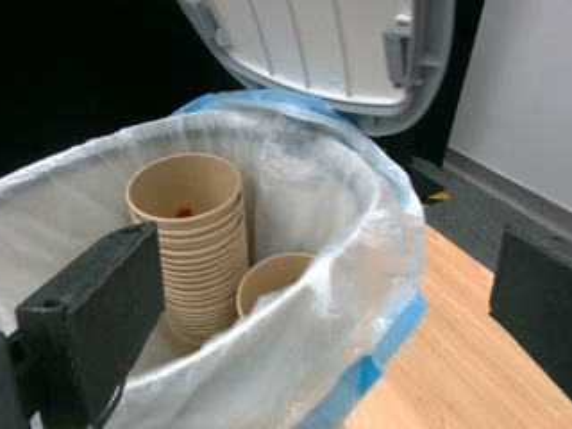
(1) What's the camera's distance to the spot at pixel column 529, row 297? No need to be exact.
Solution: 82 mm.
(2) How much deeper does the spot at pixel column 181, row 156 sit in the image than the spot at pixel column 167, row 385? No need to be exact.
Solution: 153 mm.
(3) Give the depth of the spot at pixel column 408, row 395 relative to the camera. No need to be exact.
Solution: 352 mm.
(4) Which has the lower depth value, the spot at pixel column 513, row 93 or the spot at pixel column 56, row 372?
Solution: The spot at pixel column 56, row 372.
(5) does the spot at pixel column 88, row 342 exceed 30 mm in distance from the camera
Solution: Yes.
